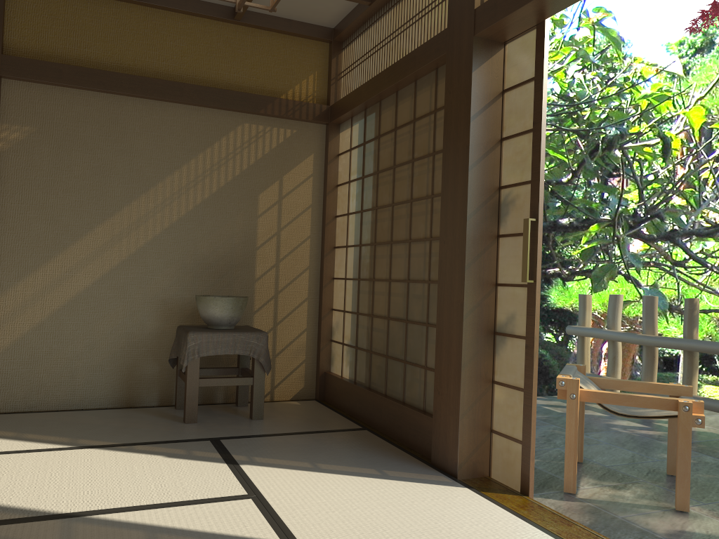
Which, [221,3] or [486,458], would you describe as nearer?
[486,458]

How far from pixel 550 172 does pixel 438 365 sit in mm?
6384

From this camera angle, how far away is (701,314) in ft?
25.7

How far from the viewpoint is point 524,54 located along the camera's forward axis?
10.1 feet

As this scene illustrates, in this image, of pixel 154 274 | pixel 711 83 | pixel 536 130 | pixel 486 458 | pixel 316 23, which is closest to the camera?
pixel 536 130

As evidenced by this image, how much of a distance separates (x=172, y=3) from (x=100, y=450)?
10.3ft

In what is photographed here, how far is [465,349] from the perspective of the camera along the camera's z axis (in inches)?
123

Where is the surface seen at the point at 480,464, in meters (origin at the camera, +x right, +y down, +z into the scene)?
(0.61, 0.99, 3.16)

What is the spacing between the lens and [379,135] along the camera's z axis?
14.2 feet

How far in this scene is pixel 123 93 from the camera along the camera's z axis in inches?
174

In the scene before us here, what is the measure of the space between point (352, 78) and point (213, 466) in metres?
3.07

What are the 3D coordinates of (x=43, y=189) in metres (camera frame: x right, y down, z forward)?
(-2.16, -0.54, 4.25)

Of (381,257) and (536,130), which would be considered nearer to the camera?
(536,130)

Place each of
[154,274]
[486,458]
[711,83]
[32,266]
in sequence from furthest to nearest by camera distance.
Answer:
[711,83], [154,274], [32,266], [486,458]

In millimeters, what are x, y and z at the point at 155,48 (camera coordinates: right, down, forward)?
(-1490, -1618, 4547)

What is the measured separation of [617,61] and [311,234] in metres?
5.86

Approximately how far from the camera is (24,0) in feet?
13.8

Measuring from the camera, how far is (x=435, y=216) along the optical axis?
3591 millimetres

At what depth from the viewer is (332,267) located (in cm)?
502

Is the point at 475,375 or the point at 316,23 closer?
the point at 475,375

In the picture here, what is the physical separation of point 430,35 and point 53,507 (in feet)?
10.3

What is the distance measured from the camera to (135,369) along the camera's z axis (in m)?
4.49

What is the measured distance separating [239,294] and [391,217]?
4.69 feet
